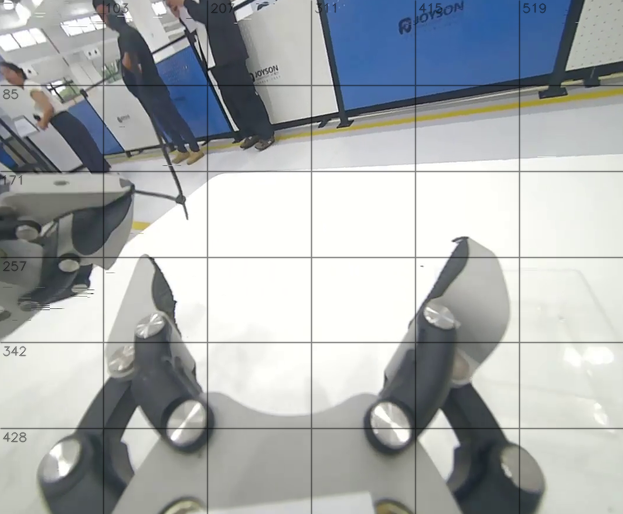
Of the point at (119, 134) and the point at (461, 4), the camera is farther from the point at (119, 134).
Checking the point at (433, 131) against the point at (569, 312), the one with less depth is the point at (569, 312).
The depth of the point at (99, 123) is 372 cm.
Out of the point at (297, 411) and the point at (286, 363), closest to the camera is the point at (297, 411).
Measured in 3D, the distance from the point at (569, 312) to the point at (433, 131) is 194 cm.
